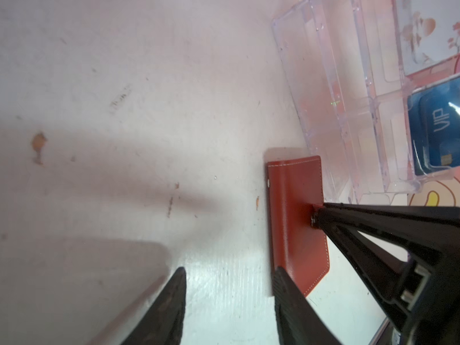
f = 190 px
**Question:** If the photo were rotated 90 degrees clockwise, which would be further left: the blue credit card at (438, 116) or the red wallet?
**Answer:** The red wallet

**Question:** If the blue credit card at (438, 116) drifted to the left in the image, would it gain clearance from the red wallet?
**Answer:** No

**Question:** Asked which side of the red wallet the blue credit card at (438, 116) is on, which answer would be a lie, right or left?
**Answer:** Left

